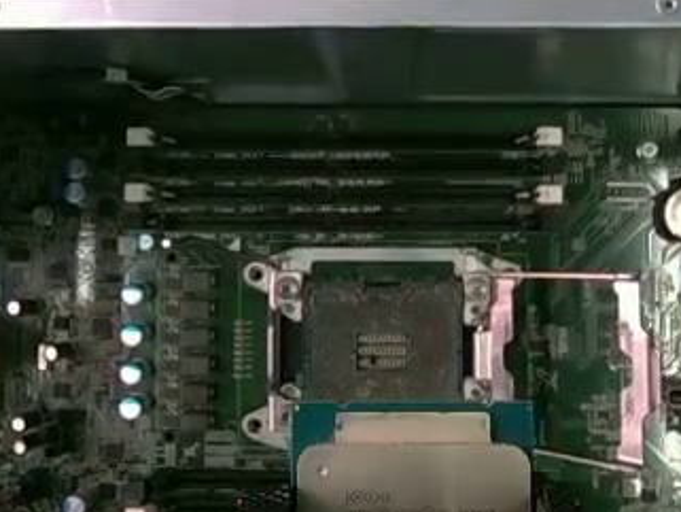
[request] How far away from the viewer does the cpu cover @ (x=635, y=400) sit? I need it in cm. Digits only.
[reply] 31.1
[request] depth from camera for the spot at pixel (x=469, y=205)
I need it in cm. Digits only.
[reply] 31.1
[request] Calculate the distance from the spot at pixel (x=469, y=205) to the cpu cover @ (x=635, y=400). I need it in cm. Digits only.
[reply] 9.4
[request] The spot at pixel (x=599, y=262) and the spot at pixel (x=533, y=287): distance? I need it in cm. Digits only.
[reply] 2.6
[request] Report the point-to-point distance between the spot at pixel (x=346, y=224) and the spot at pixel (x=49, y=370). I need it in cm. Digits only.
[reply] 12.3
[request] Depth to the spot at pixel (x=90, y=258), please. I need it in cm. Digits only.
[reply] 32.0
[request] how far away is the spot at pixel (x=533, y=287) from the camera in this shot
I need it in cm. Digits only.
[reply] 31.2
